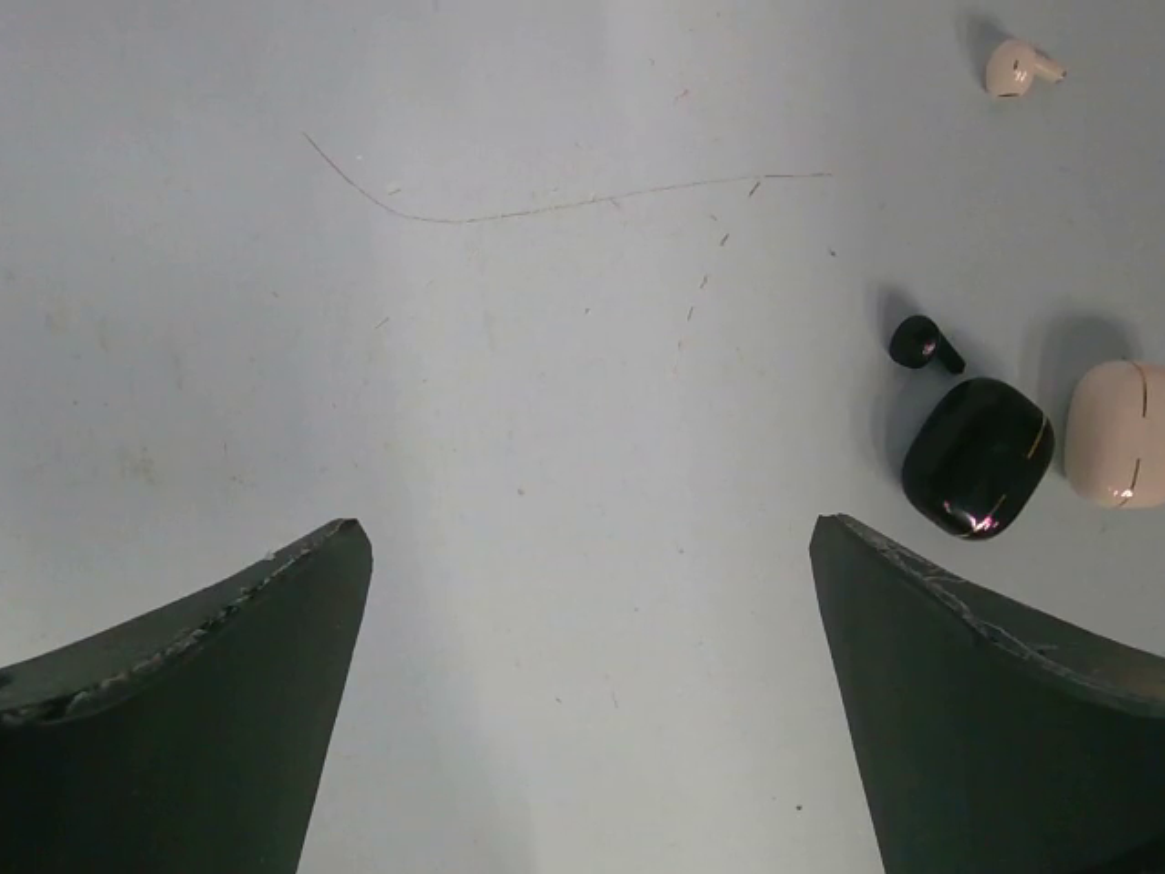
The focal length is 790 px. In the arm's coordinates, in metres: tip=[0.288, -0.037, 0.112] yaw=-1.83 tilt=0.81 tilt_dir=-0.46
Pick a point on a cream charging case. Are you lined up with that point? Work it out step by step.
Cream charging case: pixel (1129, 437)
Where the gripper would land, going straight down: (524, 472)
Error right in the image: about 0.211 m
Error up in the image: about 0.007 m
Image right, in the arm's axes = (cos(yaw), sin(yaw)) = (cos(-1.83), sin(-1.83)) = (-0.256, -0.967)
Image up, in the arm's axes = (-sin(yaw), cos(yaw)) = (0.967, -0.256)
Move = error right * image right + error up * image up = 0.211 * (-0.256, -0.967) + 0.007 * (0.967, -0.256) = (-0.047, -0.206) m
Target = tip + move = (0.288, -0.037) + (-0.047, -0.206) = (0.241, -0.243) m
Length of the move = sqrt((-0.047)^2 + (-0.206)^2) = 0.211 m
Lined up (within 0.02 m)? 0.211 >= 0.02, so no
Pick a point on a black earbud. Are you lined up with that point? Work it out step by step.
Black earbud: pixel (921, 345)
Where the gripper would land, going straight down: (524, 472)
Error right in the image: about 0.135 m
Error up in the image: about 0.040 m
Image right, in the arm's axes = (cos(yaw), sin(yaw)) = (cos(-1.83), sin(-1.83)) = (-0.256, -0.967)
Image up, in the arm's axes = (-sin(yaw), cos(yaw)) = (0.967, -0.256)
Move = error right * image right + error up * image up = 0.135 * (-0.256, -0.967) + 0.040 * (0.967, -0.256) = (0.004, -0.141) m
Target = tip + move = (0.288, -0.037) + (0.004, -0.141) = (0.292, -0.178) m
Length of the move = sqrt(0.004^2 + (-0.141)^2) = 0.141 m
Lined up (within 0.02 m)? 0.141 >= 0.02, so no
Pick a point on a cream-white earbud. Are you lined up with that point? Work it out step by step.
Cream-white earbud: pixel (1018, 62)
Where the gripper would land, going straight down: (524, 472)
Error right in the image: about 0.167 m
Error up in the image: about 0.134 m
Image right, in the arm's axes = (cos(yaw), sin(yaw)) = (cos(-1.83), sin(-1.83)) = (-0.256, -0.967)
Image up, in the arm's axes = (-sin(yaw), cos(yaw)) = (0.967, -0.256)
Move = error right * image right + error up * image up = 0.167 * (-0.256, -0.967) + 0.134 * (0.967, -0.256) = (0.087, -0.196) m
Target = tip + move = (0.288, -0.037) + (0.087, -0.196) = (0.375, -0.233) m
Length of the move = sqrt(0.087^2 + (-0.196)^2) = 0.214 m
Lined up (within 0.02 m)? 0.214 >= 0.02, so no
